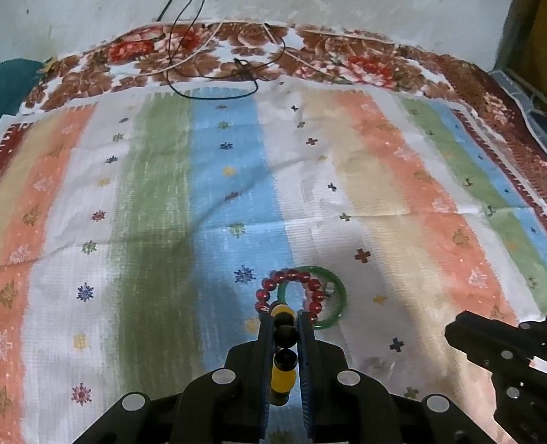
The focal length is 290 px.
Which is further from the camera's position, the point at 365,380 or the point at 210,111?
the point at 210,111

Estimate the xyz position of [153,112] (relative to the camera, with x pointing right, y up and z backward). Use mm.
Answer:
(-233, 217, -505)

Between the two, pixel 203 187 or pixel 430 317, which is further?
pixel 203 187

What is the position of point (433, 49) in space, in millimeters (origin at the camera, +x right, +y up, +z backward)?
(605, 697, -860)

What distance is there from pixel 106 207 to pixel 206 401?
36.7 centimetres

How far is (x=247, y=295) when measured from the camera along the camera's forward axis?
29.8 cm

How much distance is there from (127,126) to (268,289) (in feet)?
1.320

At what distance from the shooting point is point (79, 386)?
0.203m

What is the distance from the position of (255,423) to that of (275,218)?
31.3 cm

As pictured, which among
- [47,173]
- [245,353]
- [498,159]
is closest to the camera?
[245,353]

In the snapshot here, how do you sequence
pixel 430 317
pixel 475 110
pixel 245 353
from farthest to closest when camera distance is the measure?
pixel 475 110, pixel 430 317, pixel 245 353

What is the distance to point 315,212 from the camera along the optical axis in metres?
0.377

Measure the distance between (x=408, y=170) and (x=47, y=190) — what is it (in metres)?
0.613

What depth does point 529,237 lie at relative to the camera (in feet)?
1.383

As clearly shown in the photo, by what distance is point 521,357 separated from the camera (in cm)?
9.8

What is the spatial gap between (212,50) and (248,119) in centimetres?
36.6

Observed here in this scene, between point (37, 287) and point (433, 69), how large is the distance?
1166 mm

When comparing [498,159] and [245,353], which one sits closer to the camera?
[245,353]

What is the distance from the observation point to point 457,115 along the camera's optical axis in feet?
2.303

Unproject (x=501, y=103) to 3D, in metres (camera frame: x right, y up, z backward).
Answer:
(0.858, 0.488, -0.787)

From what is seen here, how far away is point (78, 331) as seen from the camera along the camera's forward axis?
24.1 cm

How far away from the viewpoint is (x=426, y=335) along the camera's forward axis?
0.923ft

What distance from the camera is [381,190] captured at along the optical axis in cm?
42.4
